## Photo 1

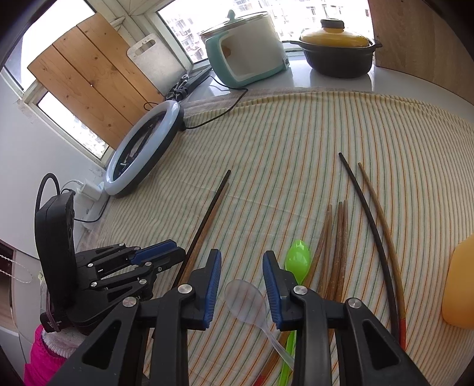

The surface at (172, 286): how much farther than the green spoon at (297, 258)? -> Approximately 3.8 centimetres
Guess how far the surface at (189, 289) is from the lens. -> Approximately 6.5 centimetres
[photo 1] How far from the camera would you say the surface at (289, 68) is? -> Approximately 34.2 centimetres
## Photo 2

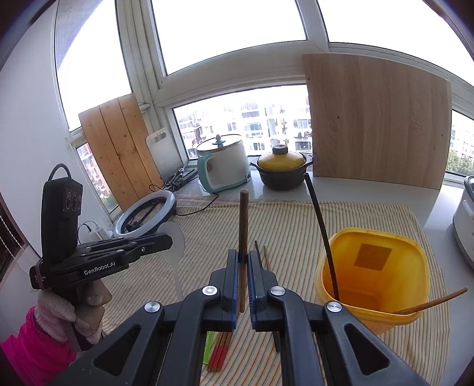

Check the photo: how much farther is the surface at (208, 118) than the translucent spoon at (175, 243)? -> Approximately 54.6 centimetres
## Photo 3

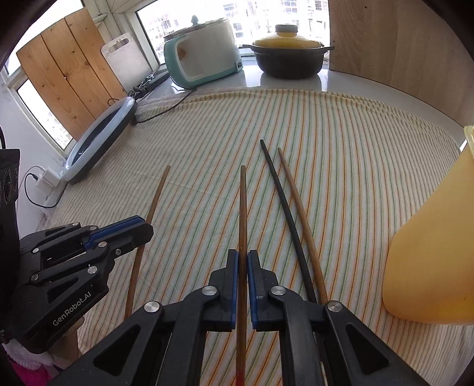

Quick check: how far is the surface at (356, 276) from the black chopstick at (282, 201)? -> Approximately 9.9 centimetres
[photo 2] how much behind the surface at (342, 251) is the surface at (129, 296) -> Approximately 10.6 centimetres
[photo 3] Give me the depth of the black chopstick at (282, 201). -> Approximately 17.2 centimetres
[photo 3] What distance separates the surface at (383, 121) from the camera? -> Approximately 19.9 centimetres
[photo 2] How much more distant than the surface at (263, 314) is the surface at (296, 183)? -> Approximately 48.0 centimetres
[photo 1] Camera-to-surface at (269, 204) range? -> Approximately 19.8 centimetres
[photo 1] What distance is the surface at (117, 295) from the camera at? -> Approximately 10.5 centimetres
